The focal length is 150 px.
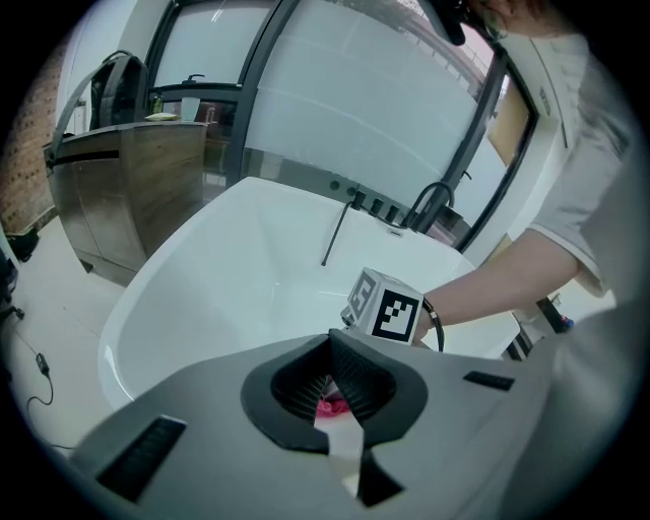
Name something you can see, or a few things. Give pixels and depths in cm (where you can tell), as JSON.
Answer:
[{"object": "red cloth", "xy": [332, 409]}, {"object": "wooden counter", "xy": [133, 184]}, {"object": "dark arched faucet", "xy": [417, 203], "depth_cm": 64.8}]

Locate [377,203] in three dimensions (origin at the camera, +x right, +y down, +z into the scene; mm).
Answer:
(220, -246, 634)

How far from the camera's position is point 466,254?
1615mm

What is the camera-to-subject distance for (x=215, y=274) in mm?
320

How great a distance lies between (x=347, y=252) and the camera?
2.388ft

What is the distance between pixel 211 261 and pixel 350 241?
1.806 ft

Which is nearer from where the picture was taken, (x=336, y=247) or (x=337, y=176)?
(x=336, y=247)

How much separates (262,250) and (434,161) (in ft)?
4.577

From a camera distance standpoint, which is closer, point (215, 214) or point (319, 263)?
point (215, 214)

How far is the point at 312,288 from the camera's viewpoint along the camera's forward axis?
81.7cm

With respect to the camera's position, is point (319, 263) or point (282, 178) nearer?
point (319, 263)

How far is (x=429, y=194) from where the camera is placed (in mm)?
1152

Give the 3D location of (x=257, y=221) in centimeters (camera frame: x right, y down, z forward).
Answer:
(-27.1, -14.7, 55.8)

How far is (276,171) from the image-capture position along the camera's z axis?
917 millimetres

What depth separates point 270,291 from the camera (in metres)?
0.705

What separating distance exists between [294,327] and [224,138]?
1.178 meters

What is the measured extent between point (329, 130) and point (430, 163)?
32.37 inches

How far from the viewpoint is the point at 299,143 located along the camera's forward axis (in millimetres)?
822
